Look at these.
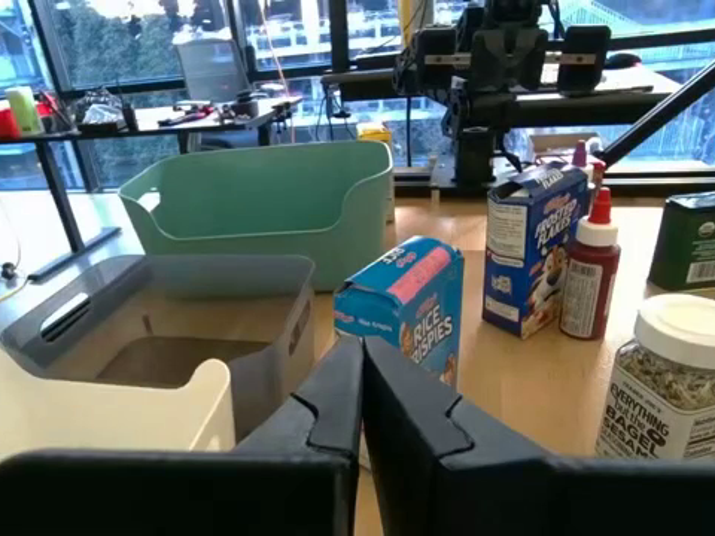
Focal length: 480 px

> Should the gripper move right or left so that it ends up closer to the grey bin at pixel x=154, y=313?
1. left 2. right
1
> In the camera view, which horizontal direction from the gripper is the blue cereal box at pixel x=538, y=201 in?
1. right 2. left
1
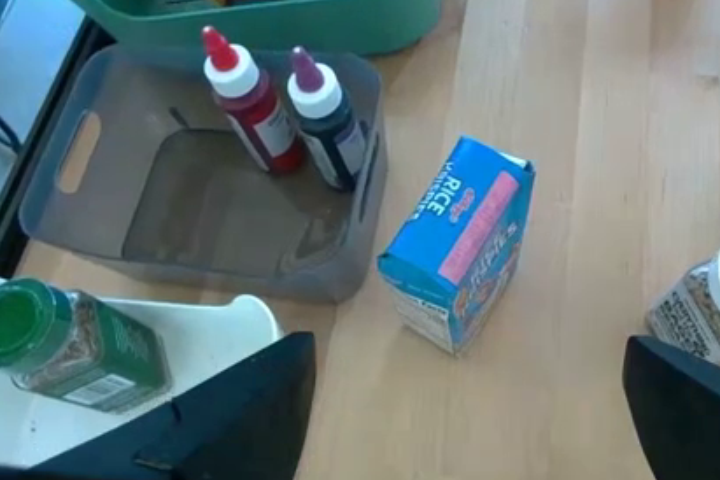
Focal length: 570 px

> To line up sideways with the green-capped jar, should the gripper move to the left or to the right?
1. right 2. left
2
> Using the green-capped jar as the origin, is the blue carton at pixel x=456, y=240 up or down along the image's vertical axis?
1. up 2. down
1
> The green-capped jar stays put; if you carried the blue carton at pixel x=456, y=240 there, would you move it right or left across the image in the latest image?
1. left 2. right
1
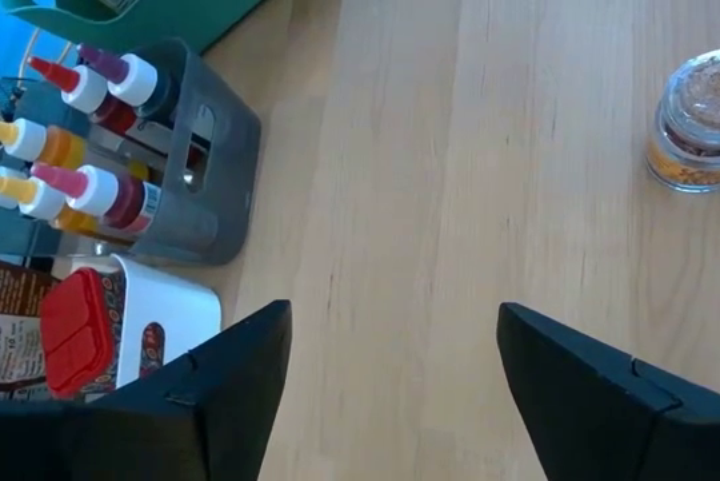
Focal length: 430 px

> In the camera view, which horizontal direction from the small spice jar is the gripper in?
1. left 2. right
1
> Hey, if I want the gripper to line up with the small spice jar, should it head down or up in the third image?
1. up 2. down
1
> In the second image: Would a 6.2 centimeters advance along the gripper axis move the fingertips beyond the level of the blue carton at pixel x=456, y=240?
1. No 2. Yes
1
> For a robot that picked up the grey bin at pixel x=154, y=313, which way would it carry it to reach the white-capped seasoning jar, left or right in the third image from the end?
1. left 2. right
2
